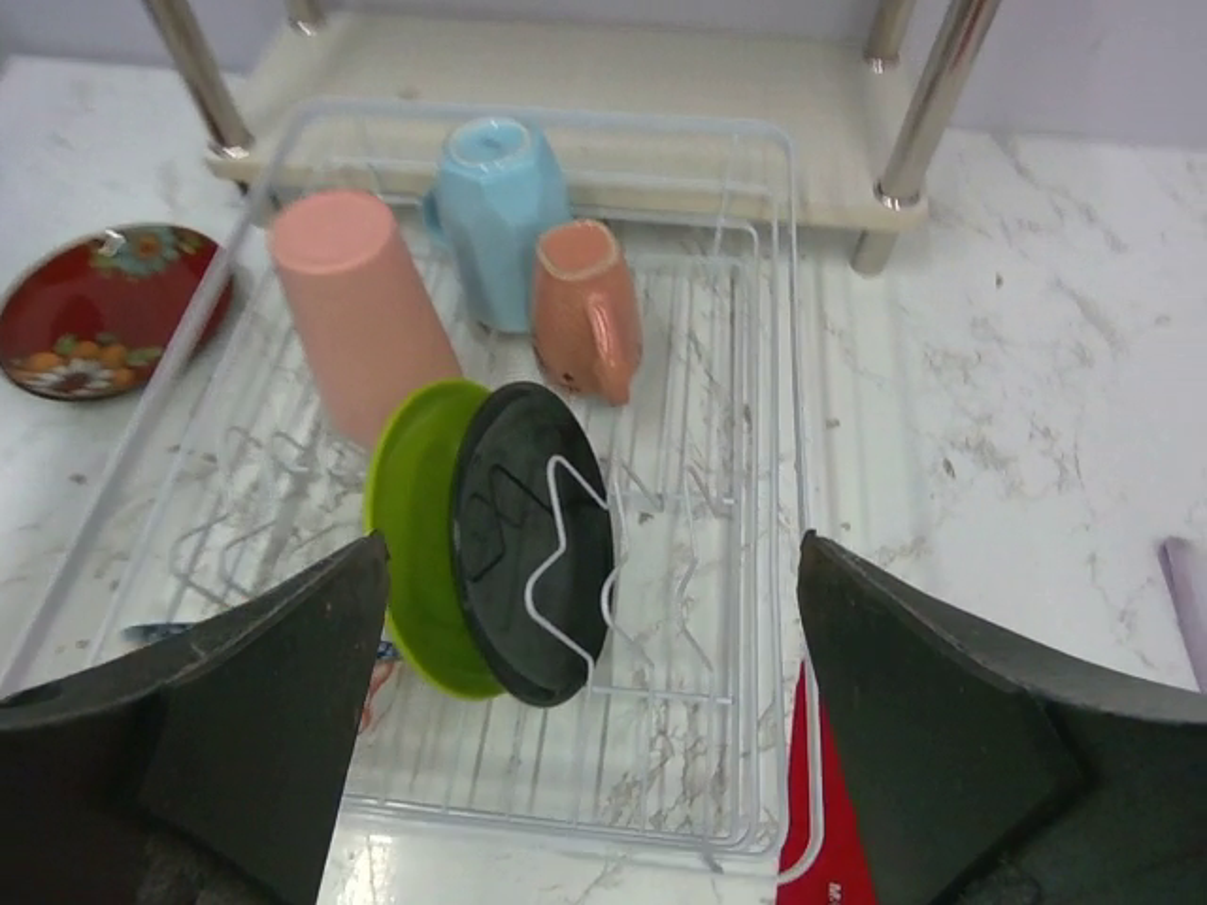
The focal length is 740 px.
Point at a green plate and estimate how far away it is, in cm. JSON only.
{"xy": [408, 491], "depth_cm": 31.1}
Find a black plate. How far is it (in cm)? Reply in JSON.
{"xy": [504, 528], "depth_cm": 31.7}
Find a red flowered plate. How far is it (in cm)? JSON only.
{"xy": [89, 319], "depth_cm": 50.7}
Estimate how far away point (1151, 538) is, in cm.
42.6
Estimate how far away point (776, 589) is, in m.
0.41
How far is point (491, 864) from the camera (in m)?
0.34
